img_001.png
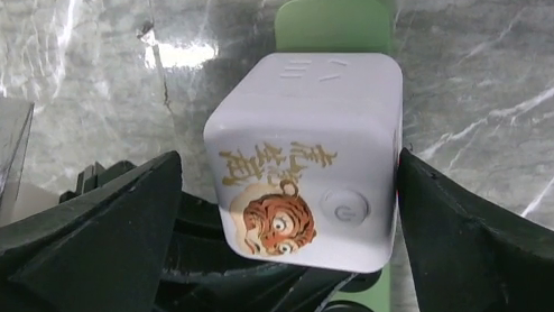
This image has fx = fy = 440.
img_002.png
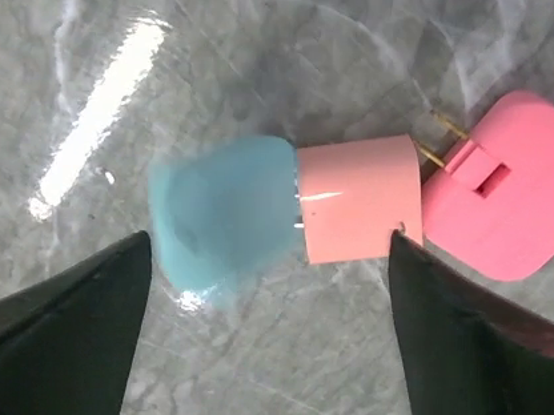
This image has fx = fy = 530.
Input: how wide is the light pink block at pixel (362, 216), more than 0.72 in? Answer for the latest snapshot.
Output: yes
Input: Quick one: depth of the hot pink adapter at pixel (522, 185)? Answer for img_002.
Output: About 7 in.
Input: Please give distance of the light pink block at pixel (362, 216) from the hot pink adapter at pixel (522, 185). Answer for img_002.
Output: I get 2 in.
